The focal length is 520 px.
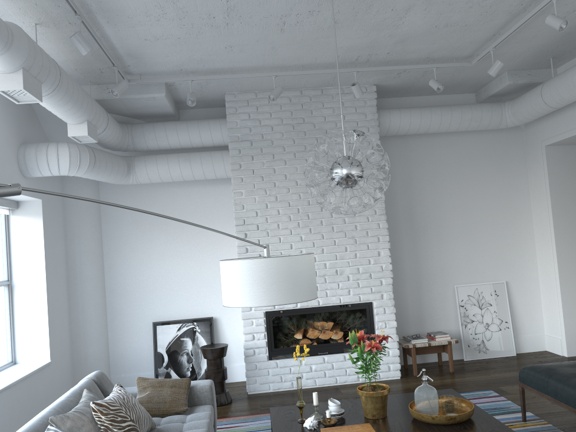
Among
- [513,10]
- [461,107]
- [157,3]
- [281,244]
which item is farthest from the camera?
[461,107]

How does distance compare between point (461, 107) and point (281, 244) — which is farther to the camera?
point (461, 107)

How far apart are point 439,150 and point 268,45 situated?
2.90m

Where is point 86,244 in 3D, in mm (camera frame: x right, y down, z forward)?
(-2236, 317, 5799)

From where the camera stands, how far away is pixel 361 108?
5748mm

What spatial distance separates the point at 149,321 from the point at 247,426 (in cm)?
210

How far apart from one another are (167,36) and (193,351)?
3.46 meters

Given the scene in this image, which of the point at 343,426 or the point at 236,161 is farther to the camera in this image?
the point at 236,161

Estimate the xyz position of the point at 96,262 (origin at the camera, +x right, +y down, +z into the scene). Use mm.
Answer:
(-2154, 526, 5877)

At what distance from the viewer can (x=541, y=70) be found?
5724mm

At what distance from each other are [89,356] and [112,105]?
2.72 metres

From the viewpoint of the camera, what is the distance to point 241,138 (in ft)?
18.4

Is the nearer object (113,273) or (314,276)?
(314,276)

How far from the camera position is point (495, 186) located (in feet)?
21.1

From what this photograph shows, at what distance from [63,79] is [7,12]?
531 millimetres

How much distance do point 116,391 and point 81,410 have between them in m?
0.32

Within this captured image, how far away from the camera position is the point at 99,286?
5.88 meters

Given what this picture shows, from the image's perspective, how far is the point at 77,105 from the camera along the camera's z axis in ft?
13.6

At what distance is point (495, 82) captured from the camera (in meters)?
5.95

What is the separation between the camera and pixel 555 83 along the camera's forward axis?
199 inches

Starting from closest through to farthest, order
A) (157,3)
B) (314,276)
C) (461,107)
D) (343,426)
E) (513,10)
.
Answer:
(314,276)
(343,426)
(157,3)
(513,10)
(461,107)

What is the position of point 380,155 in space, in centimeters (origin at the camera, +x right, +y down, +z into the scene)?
(102, -67, 573)

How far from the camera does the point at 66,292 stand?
564 cm
